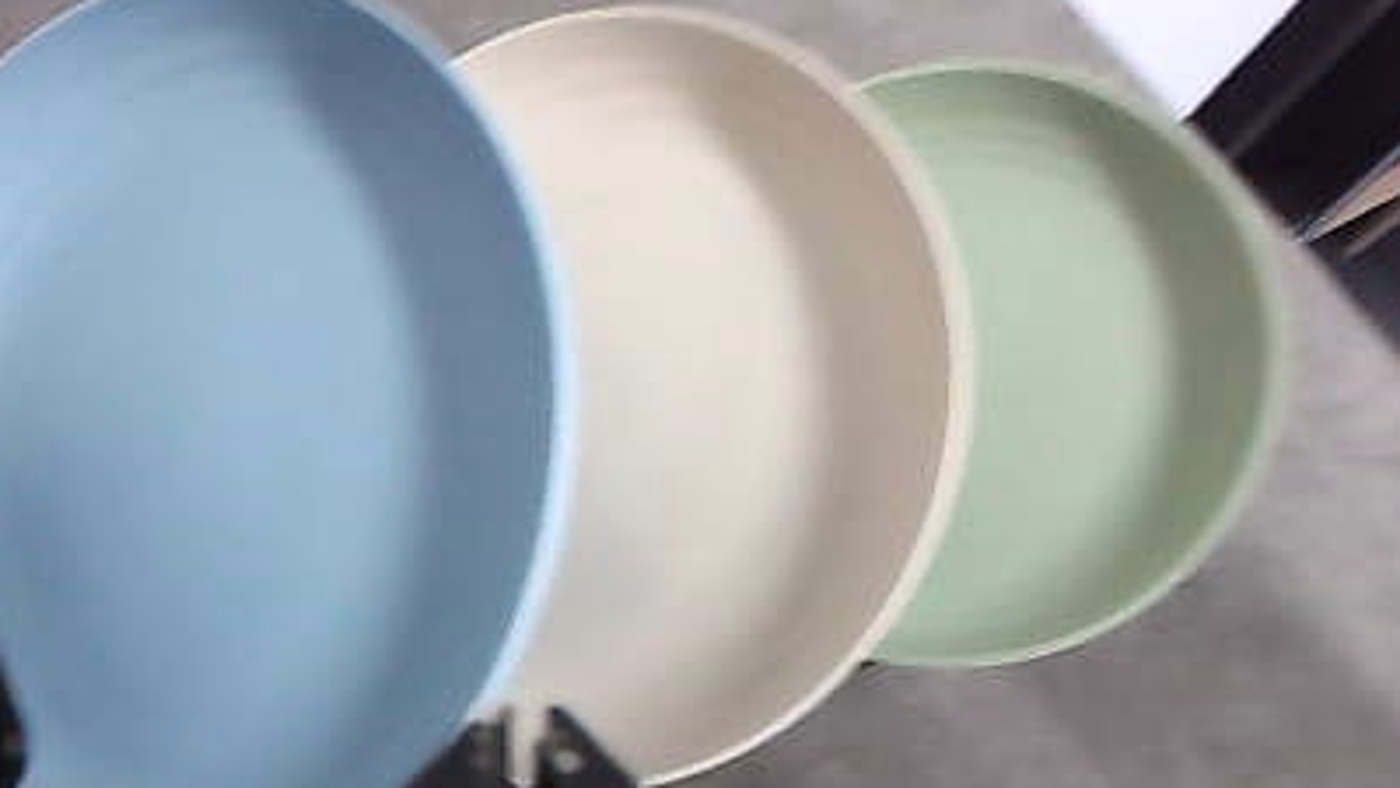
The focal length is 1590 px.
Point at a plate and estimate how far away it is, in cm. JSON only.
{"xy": [764, 288], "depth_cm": 40.1}
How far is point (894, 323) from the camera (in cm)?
37.0
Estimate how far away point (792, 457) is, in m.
0.39
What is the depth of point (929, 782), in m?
0.52
